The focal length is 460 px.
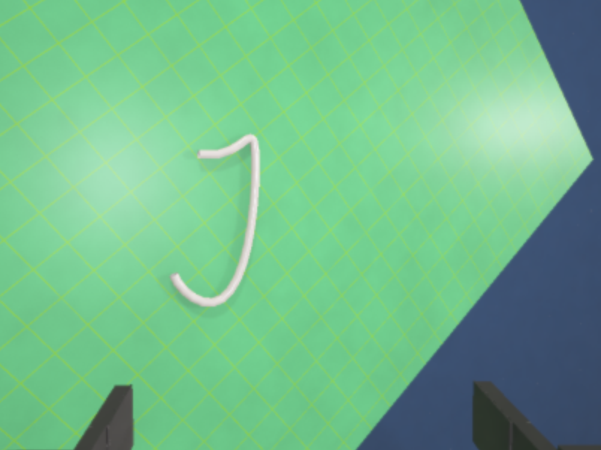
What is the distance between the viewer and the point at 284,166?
389mm

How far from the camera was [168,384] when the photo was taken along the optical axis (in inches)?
14.46

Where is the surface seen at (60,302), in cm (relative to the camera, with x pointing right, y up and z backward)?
(-17.0, -5.5, -32.1)

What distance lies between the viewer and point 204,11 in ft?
1.107

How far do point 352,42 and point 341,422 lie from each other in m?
0.351

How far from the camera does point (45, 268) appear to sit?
0.312 metres

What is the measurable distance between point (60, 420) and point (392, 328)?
29.6 centimetres

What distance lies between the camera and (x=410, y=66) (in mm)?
438

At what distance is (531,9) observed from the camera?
59.08 inches

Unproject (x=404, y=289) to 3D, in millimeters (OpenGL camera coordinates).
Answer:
(101, -62, -469)

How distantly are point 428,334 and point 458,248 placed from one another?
0.304 feet

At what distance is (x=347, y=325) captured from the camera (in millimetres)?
442

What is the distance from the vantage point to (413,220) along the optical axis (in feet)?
1.522

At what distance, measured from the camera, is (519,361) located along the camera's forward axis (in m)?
1.671

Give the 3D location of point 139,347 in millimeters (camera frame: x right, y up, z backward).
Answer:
(-123, -92, -352)
